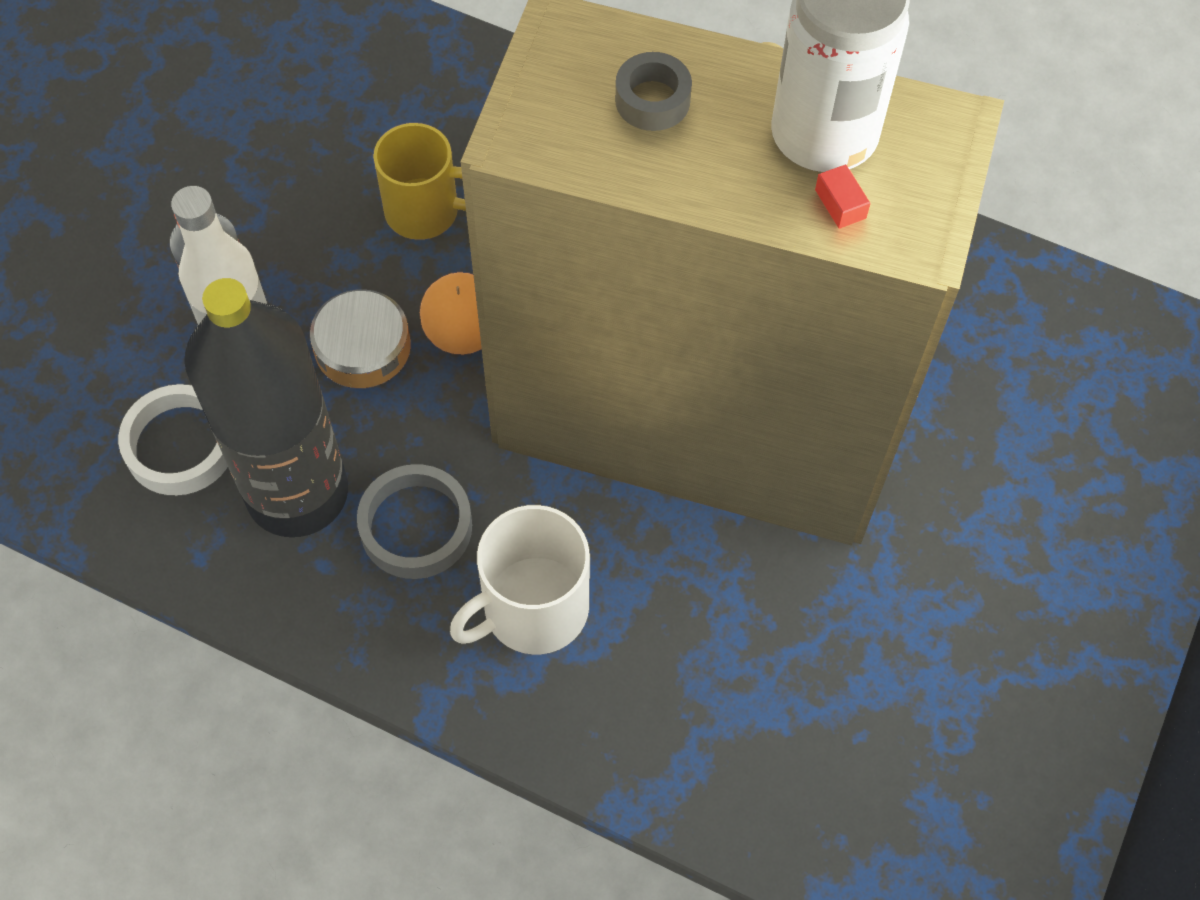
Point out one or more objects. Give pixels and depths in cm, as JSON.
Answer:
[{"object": "bottle", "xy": [266, 411], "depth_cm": 117.5}, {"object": "block", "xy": [842, 196], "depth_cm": 102.0}]

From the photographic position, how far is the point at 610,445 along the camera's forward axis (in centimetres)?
134.1

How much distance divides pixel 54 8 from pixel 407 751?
1.003 meters

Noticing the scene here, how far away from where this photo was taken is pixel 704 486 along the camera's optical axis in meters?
1.356

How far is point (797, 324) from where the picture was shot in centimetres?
109.6

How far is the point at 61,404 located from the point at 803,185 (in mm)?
721

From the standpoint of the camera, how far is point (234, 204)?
4.986 ft

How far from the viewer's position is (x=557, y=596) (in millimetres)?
1345

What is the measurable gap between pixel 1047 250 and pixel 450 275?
0.550 metres

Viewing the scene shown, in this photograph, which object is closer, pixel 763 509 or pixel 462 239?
pixel 763 509

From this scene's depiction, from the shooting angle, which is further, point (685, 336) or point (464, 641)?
point (464, 641)

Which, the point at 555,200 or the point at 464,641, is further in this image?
the point at 464,641

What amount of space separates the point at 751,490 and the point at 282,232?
50.7 cm

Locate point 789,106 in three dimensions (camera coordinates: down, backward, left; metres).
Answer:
(-0.212, -1.010, -0.117)

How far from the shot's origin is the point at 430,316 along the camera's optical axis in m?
1.405

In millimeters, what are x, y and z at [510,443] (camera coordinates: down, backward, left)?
(-6, -1394, 76)

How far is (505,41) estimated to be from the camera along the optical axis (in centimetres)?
160.8

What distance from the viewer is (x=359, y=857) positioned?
2.047 metres
